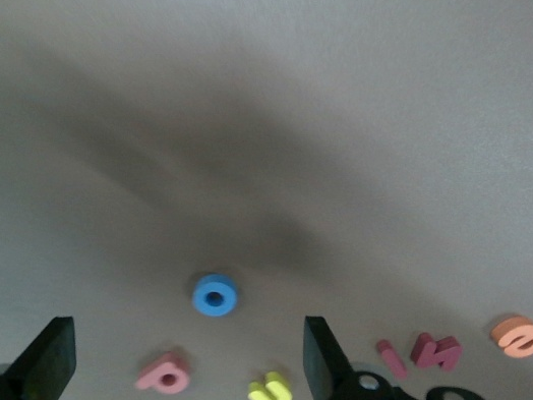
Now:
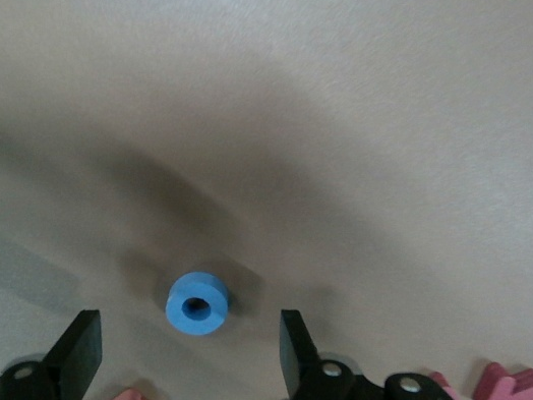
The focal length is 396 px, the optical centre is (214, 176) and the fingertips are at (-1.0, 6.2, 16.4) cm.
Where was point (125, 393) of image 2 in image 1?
[165, 355]
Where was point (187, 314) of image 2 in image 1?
[208, 303]
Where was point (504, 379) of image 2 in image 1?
[429, 343]
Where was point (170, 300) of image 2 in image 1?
[194, 294]
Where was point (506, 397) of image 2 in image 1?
[431, 355]
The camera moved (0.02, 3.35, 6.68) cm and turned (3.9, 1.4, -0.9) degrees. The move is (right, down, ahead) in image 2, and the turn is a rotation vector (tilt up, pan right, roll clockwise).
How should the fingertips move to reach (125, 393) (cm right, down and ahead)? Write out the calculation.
In image 1: (165, 355)
Lens distortion: small
Without the rotation = (165, 355) rotated by (-3.9, -1.4, 0.9) degrees = (150, 388)
Parallax in x = 150 - 125 = 25 px
Pixels from centre = 150 - 214 = -64 px
Depth = (focal length * move right - pixels from centre * move ahead) / parallax = (396 * 0.02 - (-64) * 6.68) / 25 = (7.92 - (-427.52)) / 25 = 435.44 / 25 = 17.4 cm
Right of the camera = (x - centre x) * depth / focal length = (125 - 214) * 17.4 / 396 = -3.9 cm
Down from the camera = (y - centre y) * depth / focal length = (393 - 176) * 17.4 / 396 = 9.5 cm
Offset = (right, down, depth) - fingertips = (-3.9, 9.5, 17.4) - (-1.0, 6.2, 16.4) = (-2.9, 3.3, 1.0) cm
Would closing now pinch that exact spot? no
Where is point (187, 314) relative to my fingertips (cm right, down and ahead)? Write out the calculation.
In image 1: (208, 303)
Lens distortion: small
Without the rotation = (208, 303) rotated by (-3.9, -1.4, 0.9) degrees = (196, 333)
Parallax in y = 333 - 314 = 19 px
Pixels from centre = 333 - 176 = 157 px
Depth = (focal length * move down - pixels from centre * move ahead) / parallax = (396 * 3.35 - 157 * 6.68) / 19 = (1326.6 - 1048.76) / 19 = 277.84 / 19 = 14.6 cm
Right of the camera = (x - centre x) * depth / focal length = (187 - 214) * 14.6 / 396 = -1.0 cm
Down from the camera = (y - centre y) * depth / focal length = (314 - 176) * 14.6 / 396 = 5.1 cm
Offset = (right, down, depth) - fingertips = (-1.0, 5.1, 14.6) - (-1.0, 6.2, 16.4) = (0.0, -1.1, -1.8) cm
Would closing now pinch that exact spot? maybe
